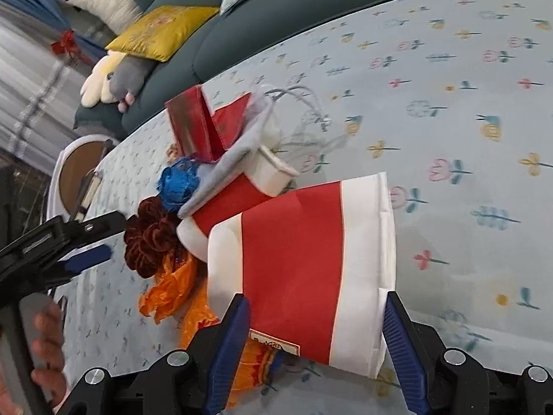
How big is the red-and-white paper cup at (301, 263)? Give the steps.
Actual size ~ 7.7 cm
Endpoints: (301, 189), (301, 356)
Apparent size = 356 - 189 = 167 px
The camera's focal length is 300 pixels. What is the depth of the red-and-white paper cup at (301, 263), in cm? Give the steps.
Distance = focal length * actual size / apparent size = 300 * 7.7 / 167 = 13.8 cm
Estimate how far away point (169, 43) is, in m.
0.965
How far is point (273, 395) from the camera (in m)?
0.154
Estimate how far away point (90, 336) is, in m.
0.341
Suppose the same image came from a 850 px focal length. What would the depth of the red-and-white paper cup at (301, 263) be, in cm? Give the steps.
Distance = focal length * actual size / apparent size = 850 * 7.7 / 167 = 39.2 cm
